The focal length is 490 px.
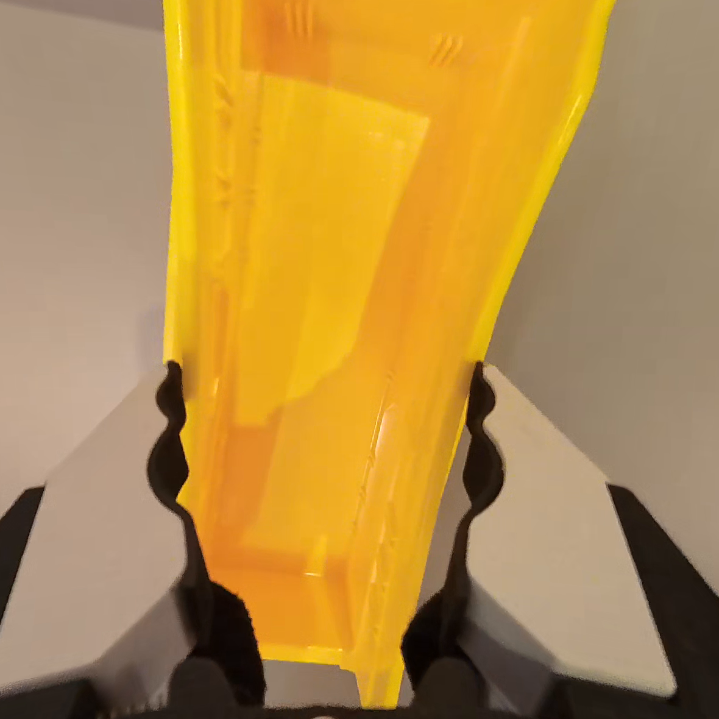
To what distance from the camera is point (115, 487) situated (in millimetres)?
82

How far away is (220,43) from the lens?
0.528 feet

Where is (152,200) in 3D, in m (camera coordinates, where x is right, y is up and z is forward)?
(-0.123, 0.089, 0.290)

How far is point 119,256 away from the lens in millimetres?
296

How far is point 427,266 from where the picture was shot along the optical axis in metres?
0.22

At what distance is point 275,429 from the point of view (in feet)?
0.91

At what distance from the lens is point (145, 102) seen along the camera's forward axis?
0.28 metres

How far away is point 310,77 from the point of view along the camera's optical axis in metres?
0.22

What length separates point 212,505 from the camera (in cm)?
25.5

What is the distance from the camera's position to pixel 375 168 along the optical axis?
24.1cm
